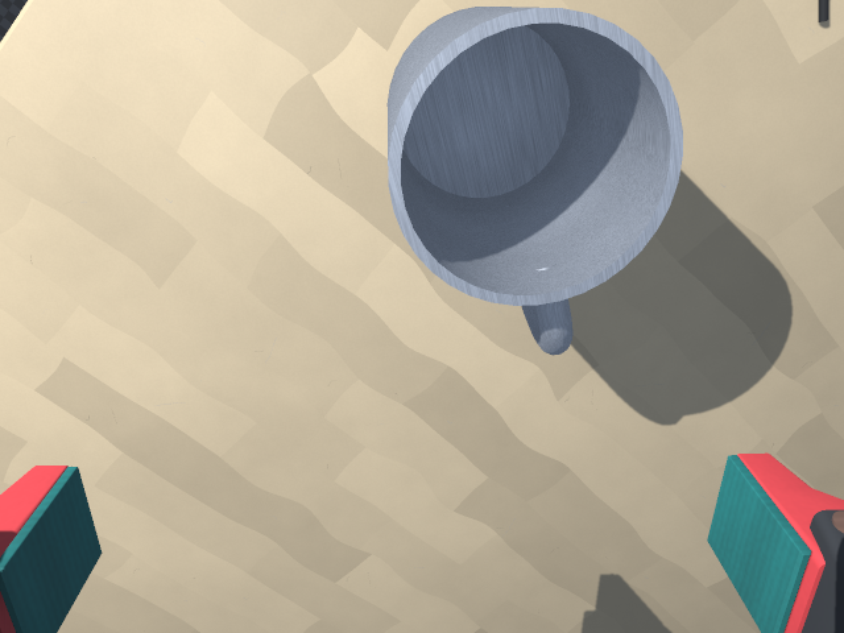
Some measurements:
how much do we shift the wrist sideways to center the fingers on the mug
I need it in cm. About 4.9 cm right.
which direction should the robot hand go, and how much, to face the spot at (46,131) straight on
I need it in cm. Shift 13.3 cm left and 3.3 cm up.
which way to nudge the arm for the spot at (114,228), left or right The answer is left.
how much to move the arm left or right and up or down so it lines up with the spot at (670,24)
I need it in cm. 9.8 cm right and 7.0 cm up to line up with the spot at (670,24).
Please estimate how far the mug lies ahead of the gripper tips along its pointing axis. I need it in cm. Roughly 16.8 cm.
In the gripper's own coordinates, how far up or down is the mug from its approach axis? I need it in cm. Around 2.3 cm up, I think.
